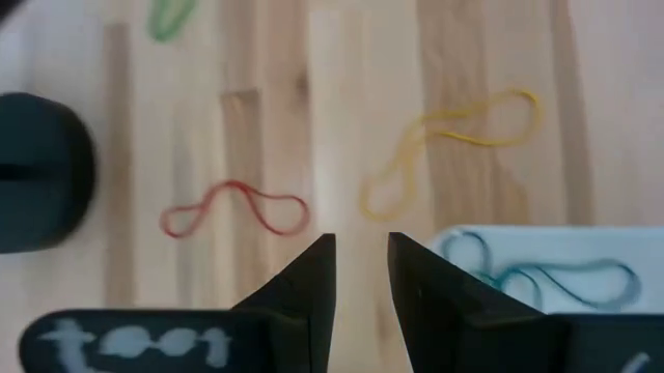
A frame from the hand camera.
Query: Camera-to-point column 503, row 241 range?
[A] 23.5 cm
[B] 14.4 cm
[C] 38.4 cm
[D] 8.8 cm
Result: [A]
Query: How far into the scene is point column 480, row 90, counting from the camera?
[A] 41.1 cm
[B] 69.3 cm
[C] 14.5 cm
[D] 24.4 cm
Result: [D]
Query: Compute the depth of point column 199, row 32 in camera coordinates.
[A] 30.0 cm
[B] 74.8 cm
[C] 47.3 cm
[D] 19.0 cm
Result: [A]
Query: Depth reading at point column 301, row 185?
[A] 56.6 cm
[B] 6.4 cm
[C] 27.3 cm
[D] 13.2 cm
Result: [C]
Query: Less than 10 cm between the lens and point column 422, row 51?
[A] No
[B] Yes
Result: [A]
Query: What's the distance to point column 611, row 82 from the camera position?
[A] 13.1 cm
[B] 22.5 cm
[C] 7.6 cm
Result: [B]
